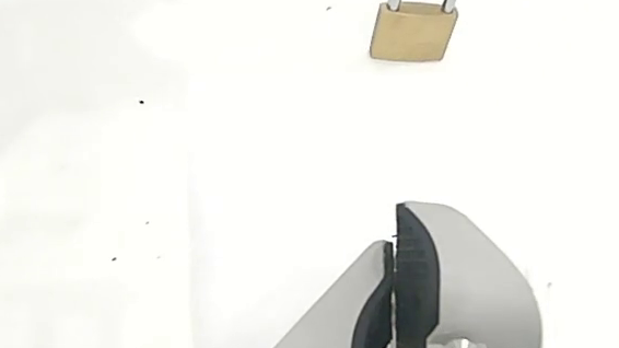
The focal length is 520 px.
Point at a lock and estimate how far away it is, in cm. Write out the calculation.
Position in the image: (409, 31)
Opposite edges: (388, 0), (457, 16)
Size in pixels = sqrt((457 - 388)^2 + (16 - 0)^2) = 71 px
Physical size ≈ 4.1 cm
Depth = focal length * physical size / size in pixels = 520 * 4.1 / 71 = 30.0 cm
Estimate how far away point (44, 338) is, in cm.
19.5
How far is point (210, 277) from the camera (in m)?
0.220
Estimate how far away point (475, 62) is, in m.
0.321
